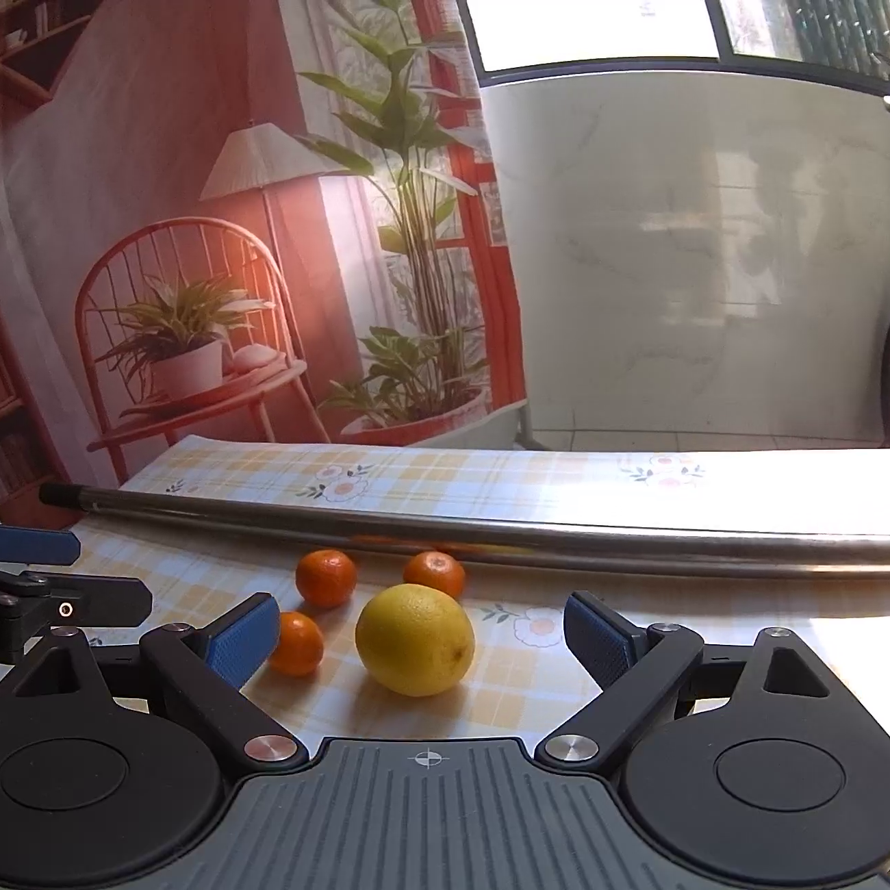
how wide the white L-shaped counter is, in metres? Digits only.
No white L-shaped counter in this image
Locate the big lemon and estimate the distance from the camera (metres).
415,639, 0.221 m
